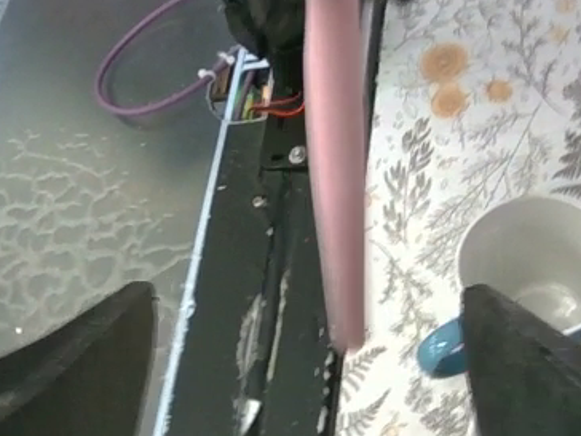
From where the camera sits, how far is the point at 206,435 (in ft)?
1.595

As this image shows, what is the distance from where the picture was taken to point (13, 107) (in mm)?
736

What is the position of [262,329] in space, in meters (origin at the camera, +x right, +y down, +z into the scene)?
(-0.020, 0.082, 0.510)

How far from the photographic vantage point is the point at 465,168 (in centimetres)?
51.1

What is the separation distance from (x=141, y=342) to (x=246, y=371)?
0.365 metres

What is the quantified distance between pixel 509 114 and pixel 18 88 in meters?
0.517

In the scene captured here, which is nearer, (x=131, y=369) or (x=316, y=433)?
(x=131, y=369)

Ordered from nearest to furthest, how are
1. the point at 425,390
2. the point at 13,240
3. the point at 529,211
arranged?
1. the point at 529,211
2. the point at 425,390
3. the point at 13,240

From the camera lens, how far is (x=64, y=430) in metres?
0.100

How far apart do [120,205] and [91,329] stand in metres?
0.518

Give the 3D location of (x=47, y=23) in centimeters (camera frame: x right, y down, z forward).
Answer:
(-27.4, -22.0, 78.4)

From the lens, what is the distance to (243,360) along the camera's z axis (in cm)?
50.2

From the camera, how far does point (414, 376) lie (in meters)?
0.456

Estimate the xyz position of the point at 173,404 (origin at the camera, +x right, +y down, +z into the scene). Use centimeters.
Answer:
(-8.6, 13.7, 50.8)

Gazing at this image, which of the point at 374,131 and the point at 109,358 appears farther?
the point at 374,131

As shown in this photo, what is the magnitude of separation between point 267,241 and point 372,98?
0.491 ft

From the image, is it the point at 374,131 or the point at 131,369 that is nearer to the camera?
the point at 131,369

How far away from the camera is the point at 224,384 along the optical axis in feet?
1.638

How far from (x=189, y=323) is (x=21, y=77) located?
38.8 cm

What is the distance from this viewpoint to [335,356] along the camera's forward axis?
483 mm

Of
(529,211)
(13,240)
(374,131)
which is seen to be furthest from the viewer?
(13,240)

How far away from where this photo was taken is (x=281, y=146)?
575 mm

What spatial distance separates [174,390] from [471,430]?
21.7cm
